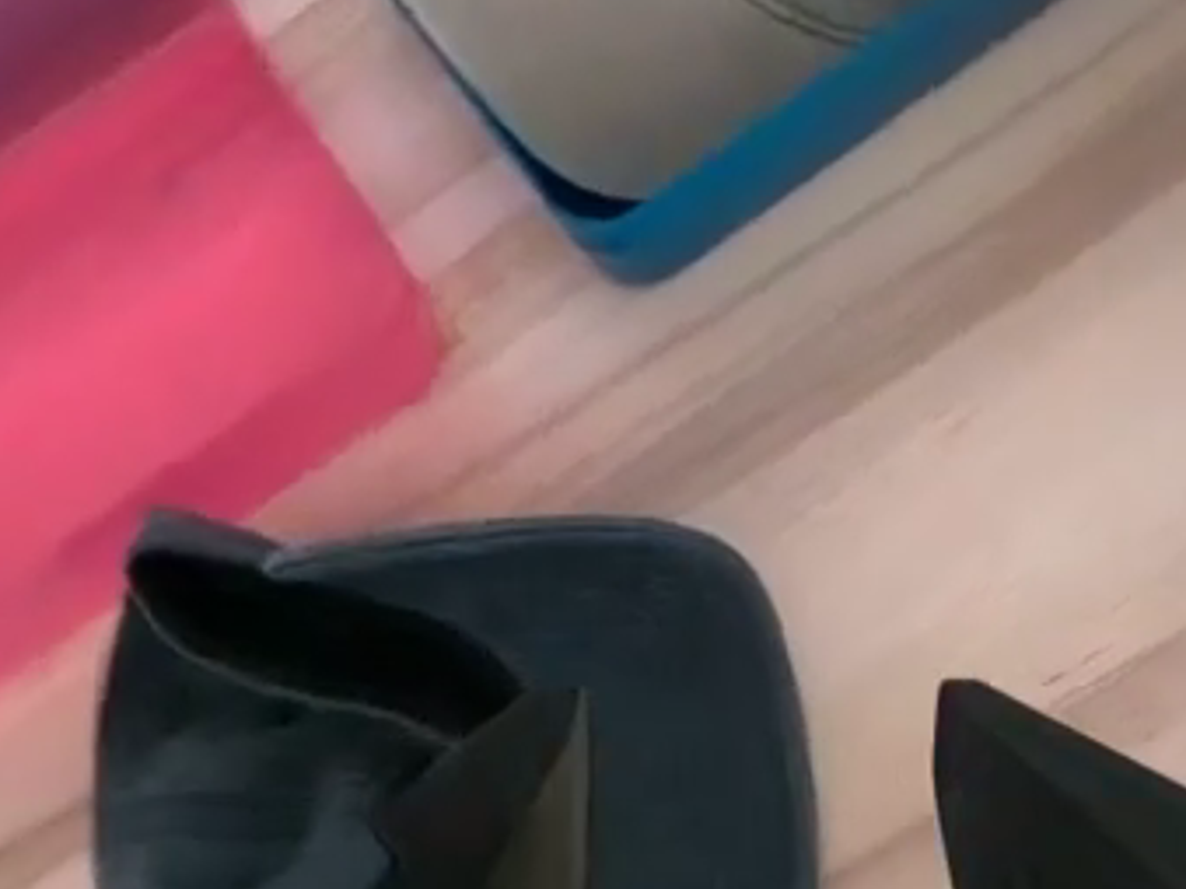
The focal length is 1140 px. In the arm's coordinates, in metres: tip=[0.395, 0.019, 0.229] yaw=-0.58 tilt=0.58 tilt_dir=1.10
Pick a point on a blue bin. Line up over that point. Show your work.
Blue bin: at (648, 236)
Going straight down, the gripper lands at: (759, 782)
Gap right in the image ≈ -0.027 m
Gap up in the image ≈ 0.153 m
Image right, in the arm's axes = (cos(yaw), sin(yaw)) = (cos(-0.58), sin(-0.58)) = (0.836, -0.548)
Image up, in the arm's axes = (-sin(yaw), cos(yaw)) = (0.548, 0.836)
Move = gap right × image right + gap up × image up = -0.027 × (0.836, -0.548) + 0.153 × (0.548, 0.836) = (0.061, 0.143) m
Target = tip + move = (0.395, 0.019) + (0.061, 0.143) = (0.456, 0.162) m
Length of the move = √(0.061² + 0.143²) = 0.155 m
Lined up to begin with (within 0.02 m)? 0.155 ≥ 0.02, so no
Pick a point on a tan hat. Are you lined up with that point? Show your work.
Tan hat: at (634, 22)
Going straight down, the gripper lands at: (759, 782)
Gap right in the image ≈ -0.030 m
Gap up in the image ≈ 0.214 m
Image right, in the arm's axes = (cos(yaw), sin(yaw)) = (cos(-0.58), sin(-0.58)) = (0.836, -0.548)
Image up, in the arm's axes = (-sin(yaw), cos(yaw)) = (0.548, 0.836)
Move = gap right × image right + gap up × image up = -0.030 × (0.836, -0.548) + 0.214 × (0.548, 0.836) = (0.092, 0.195) m
Target = tip + move = (0.395, 0.019) + (0.092, 0.195) = (0.487, 0.214) m
Length of the move = √(0.092² + 0.195²) = 0.216 m
Lined up (within 0.02 m)? 0.216 ≥ 0.02, so no
